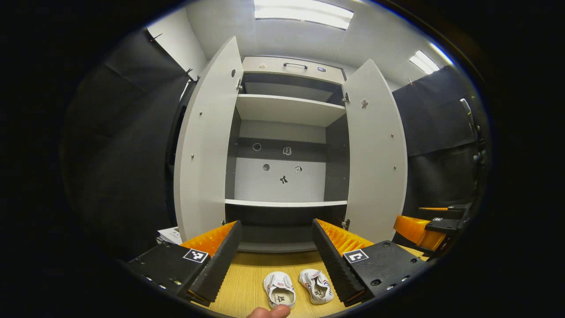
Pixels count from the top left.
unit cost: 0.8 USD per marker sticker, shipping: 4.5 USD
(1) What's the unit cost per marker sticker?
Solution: Each marker sticker costs 0.8 USD.
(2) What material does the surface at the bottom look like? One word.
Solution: Wood
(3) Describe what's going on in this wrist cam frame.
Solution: A pale cabinet stands with both doors wide open, showing its shelves. A pair of small white shoes sits in front of it on a wood-look surface, with a fingertip at the bottom edge. Black and orange gripper jaws come in from both sides, and dark curtains or panels hang at the left and right.
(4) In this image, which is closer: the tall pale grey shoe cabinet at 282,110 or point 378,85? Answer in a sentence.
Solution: Measured from the camera, the closer of the tall pale grey shoe cabinet at 282,110 and point 378,85 is point 378,85.
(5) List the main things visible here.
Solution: An open cabinet, a pair of small white shoes, black and orange gripper jaws, a fingertip, dark side panels and ceiling lights.
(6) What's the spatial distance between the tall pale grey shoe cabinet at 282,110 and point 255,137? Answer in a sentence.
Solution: As the crow flies, the tall pale grey shoe cabinet at 282,110 to point 255,137 is 0.216m.
